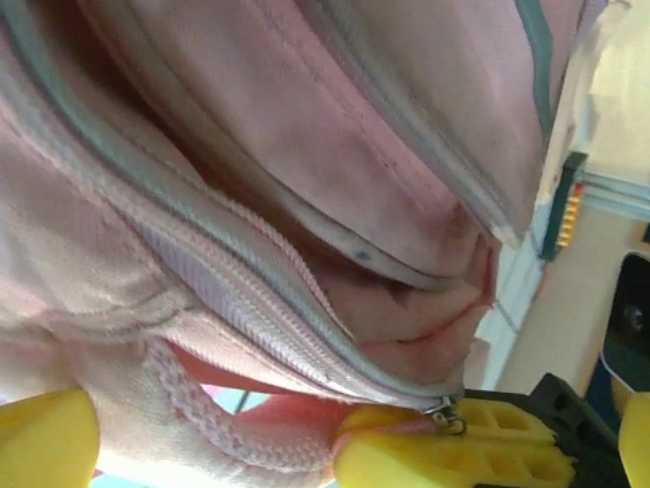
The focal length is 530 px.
Prompt: Compared with the zip track at pixel x=270, y=309, does the corded piping at pixel x=209, y=435 have more room between it and the photo's bottom edge?
Response: no

Prompt: Sliding the corded piping at pixel x=209, y=435 straight sideways out of the frame, which way is the longer trip, right or left?
Response: right

Prompt: Suppose two grippers wait at opposite side edges of the image. Which one, right or left, has the longer reach to the corded piping at pixel x=209, y=435?
Response: right

Prompt: If the photo is trimmed a little at a time from the top, which of the corded piping at pixel x=209, y=435 or the zip track at pixel x=270, y=309 gets cut off first?
Response: the zip track

